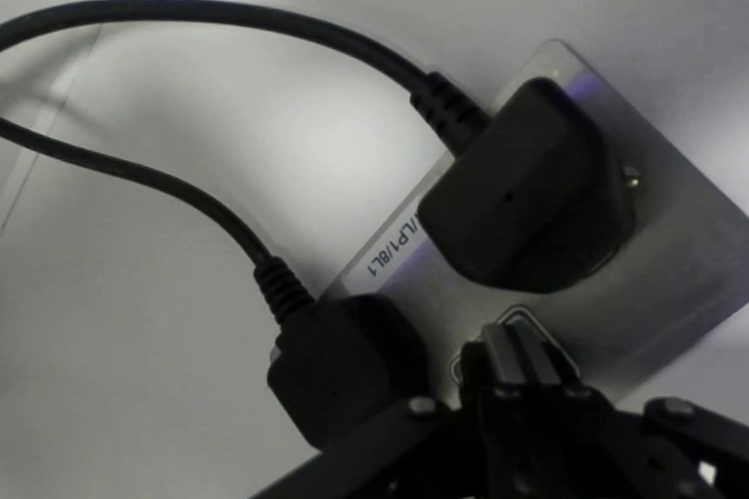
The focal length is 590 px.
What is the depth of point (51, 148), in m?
0.218
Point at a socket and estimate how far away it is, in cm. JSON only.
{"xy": [659, 283], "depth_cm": 15.4}
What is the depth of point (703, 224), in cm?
14.8
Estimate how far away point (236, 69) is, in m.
0.216
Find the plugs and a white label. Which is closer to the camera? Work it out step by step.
Plugs: pixel (530, 188), depth ≈ 14.2 cm
White label: pixel (395, 250), depth ≈ 19.2 cm
Depths: 14.2 < 19.2
Closer: plugs
